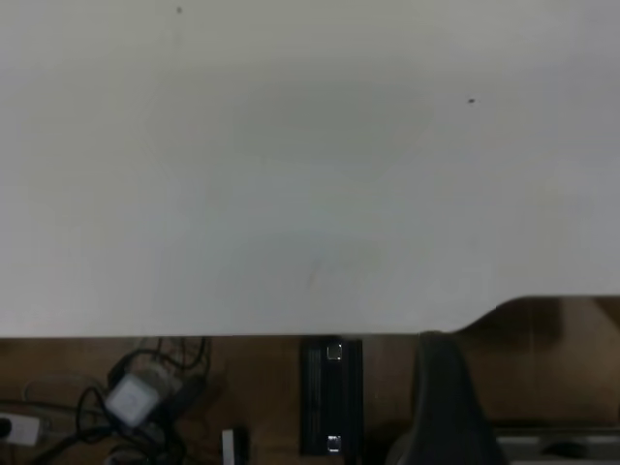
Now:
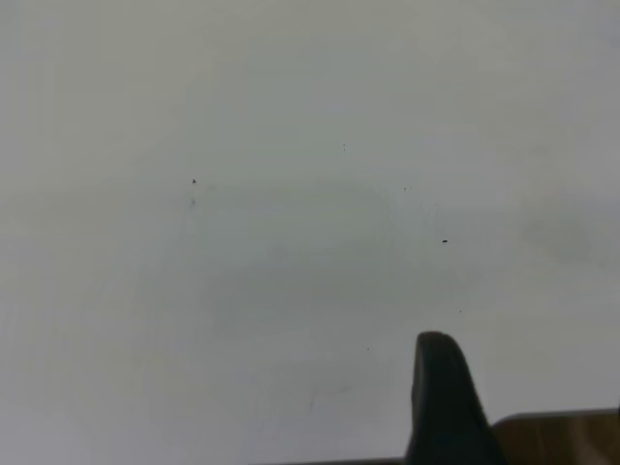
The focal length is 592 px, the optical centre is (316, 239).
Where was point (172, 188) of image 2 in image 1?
[156, 20]
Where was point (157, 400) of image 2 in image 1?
[149, 266]
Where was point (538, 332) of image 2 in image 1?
[557, 212]
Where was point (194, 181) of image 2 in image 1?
[179, 10]
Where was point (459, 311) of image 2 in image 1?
[476, 185]
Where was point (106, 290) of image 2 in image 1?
[86, 142]
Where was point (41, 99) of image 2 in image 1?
out of view
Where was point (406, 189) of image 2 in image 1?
[431, 35]
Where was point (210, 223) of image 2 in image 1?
[201, 67]
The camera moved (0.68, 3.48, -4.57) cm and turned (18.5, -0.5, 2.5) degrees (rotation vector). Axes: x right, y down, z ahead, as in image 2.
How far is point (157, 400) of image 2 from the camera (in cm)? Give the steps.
Match in image 1: (149, 266)
Lens distortion: small
Corrected for the turn = (149, 266) rotated by (-18.5, 0.5, -2.5) degrees = (148, 475)
Disparity in y = 475 - 400 = 75 px
Pixels from centre = 475 - 239 = 236 px
Depth = (focal length * move down - pixels from centre * move ahead) / disparity = (592 * 3.48 - 236 * (-4.57)) / 75 = (2060.16 - (-1078.52)) / 75 = 3138.68 / 75 = 41.8 cm
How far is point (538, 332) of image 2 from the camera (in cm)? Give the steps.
Match in image 1: (557, 212)
Lens distortion: small
Corrected for the turn = (557, 212) rotated by (-18.5, 0.5, -2.5) degrees = (575, 396)
Disparity in y = 396 - 332 = 64 px
Pixels from centre = 396 - 239 = 157 px
Depth = (focal length * move down - pixels from centre * move ahead) / disparity = (592 * 3.48 - 157 * (-4.57)) / 64 = (2060.16 - (-717.49)) / 64 = 2777.65 / 64 = 43.4 cm
